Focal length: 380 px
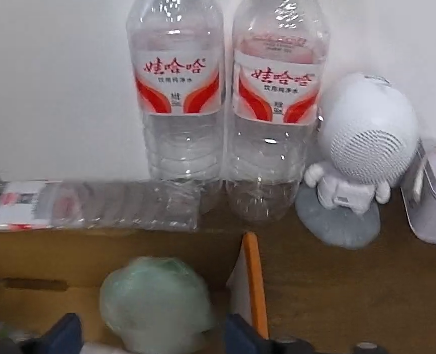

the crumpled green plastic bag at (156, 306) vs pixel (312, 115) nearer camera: the crumpled green plastic bag at (156, 306)
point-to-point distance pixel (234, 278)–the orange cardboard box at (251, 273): 4 cm
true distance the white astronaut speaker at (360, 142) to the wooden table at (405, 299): 14 cm
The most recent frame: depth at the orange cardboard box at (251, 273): 20 cm
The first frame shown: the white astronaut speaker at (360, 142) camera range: 25 cm
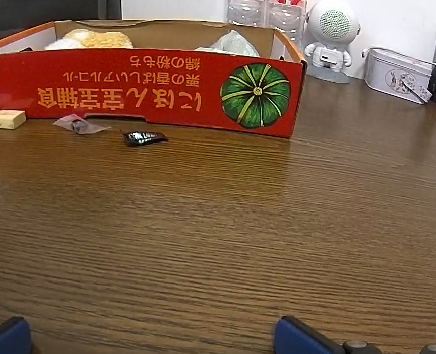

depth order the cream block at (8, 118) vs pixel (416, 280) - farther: the cream block at (8, 118)
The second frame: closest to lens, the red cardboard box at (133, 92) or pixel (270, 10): the red cardboard box at (133, 92)
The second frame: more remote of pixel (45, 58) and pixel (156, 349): pixel (45, 58)
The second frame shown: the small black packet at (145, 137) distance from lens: 29 cm
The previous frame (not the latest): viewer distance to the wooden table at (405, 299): 27 cm
